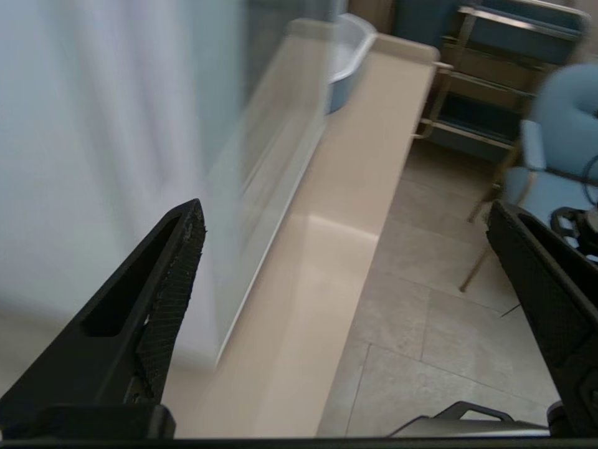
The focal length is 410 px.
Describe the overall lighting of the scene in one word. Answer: Dim
Please report the distance between the lens and the blue chair at pixel x=568, y=125. Answer: 1.34 m
what depth is the beige worktop at pixel x=319, y=249 at Answer: 0.44 m
please estimate depth for the tiled floor at pixel x=431, y=324 Answer: 1.51 m
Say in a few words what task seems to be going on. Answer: Unclear; nothing is being gripped
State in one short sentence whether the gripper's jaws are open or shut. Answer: The gripper's jaws are wide open.
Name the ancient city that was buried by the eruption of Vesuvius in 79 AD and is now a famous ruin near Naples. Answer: Pompeii
